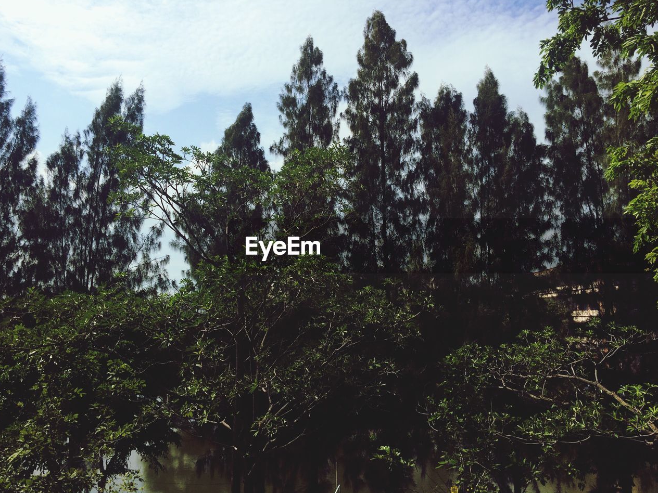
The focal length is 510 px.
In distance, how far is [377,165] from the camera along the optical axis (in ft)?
38.8

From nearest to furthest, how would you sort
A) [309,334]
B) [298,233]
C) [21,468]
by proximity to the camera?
[21,468]
[298,233]
[309,334]

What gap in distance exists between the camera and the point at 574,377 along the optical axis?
22.0ft

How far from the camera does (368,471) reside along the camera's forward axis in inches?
394

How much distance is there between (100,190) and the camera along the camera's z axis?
13.2 meters

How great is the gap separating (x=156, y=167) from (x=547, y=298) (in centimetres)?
794

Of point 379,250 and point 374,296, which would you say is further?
point 379,250

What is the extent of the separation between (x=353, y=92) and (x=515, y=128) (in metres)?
3.89

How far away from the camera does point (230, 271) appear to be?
6.16 m

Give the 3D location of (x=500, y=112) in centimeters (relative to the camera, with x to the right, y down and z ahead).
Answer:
(394, -309, 1179)

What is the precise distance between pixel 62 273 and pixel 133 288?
1.71m

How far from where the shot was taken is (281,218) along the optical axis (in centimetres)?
687

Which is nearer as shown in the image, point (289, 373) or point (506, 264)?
point (289, 373)

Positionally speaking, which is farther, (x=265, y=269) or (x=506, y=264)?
(x=506, y=264)

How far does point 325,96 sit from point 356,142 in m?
1.83

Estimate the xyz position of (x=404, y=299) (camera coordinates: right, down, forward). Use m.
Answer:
(1.17, 0.83, 7.98)

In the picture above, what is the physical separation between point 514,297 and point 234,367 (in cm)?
573

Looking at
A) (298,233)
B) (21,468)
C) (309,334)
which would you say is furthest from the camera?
(309,334)

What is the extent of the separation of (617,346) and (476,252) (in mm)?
4168

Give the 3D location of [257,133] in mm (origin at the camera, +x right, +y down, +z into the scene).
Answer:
(-1890, -3014, 13628)

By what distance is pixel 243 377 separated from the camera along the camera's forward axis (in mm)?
6536

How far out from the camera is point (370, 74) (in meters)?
12.6

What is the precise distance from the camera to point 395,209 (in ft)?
37.8
